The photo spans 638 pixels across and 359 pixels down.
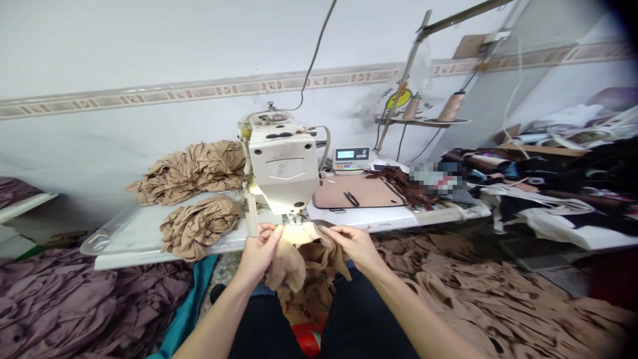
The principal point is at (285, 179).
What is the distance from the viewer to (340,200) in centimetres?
56.6

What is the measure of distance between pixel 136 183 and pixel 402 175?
112.8 cm

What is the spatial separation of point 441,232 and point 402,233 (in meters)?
0.25

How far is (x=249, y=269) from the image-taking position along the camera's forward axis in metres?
0.28

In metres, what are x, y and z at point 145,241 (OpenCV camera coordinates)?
(-0.434, 0.254, 0.488)

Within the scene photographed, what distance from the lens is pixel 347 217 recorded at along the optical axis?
1.687ft

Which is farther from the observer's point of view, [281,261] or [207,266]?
[207,266]

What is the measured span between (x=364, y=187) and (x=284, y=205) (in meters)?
0.47

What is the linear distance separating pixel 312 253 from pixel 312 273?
83 millimetres

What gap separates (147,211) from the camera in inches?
23.89

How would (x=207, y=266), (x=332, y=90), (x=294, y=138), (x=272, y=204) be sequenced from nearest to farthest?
1. (x=294, y=138)
2. (x=272, y=204)
3. (x=332, y=90)
4. (x=207, y=266)

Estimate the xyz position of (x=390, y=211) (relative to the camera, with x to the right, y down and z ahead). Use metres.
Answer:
(0.342, 0.136, 0.511)

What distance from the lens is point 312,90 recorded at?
2.391 feet

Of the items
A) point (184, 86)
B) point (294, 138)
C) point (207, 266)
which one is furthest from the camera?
point (207, 266)

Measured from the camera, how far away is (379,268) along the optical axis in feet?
0.92

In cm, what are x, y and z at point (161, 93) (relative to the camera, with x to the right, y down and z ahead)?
(-49.8, -45.9, 63.2)

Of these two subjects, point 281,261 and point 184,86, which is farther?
point 184,86

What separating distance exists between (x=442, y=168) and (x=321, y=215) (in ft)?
1.84

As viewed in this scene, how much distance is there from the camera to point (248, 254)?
12.03 inches

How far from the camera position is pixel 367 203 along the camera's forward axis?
0.53 metres

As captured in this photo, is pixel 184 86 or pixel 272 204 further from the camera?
pixel 184 86

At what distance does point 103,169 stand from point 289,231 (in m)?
1.28

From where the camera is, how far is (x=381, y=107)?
720mm
